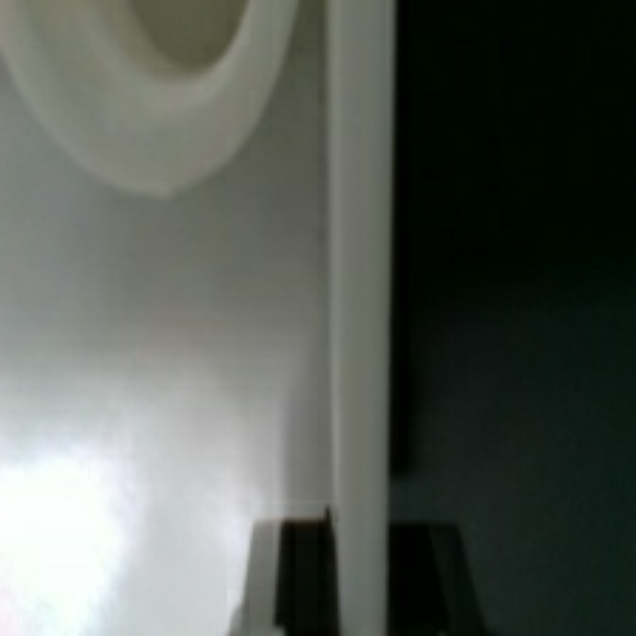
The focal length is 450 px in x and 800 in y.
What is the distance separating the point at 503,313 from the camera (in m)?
0.100

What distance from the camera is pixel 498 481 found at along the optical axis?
4.29 inches

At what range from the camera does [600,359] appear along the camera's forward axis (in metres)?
0.103

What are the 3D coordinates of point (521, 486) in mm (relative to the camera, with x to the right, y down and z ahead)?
(48, 24, 110)

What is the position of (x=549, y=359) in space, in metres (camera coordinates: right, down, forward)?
(0.052, 0.006, 0.103)

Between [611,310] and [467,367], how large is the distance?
0.033 meters

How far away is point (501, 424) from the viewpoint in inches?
4.17

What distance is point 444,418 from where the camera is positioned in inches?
4.13

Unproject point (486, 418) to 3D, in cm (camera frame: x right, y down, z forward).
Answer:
(3.9, 1.4, 10.5)

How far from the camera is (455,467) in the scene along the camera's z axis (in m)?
0.108

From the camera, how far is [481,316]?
100 millimetres

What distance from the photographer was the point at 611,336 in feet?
0.335

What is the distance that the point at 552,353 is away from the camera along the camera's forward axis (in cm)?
10.3
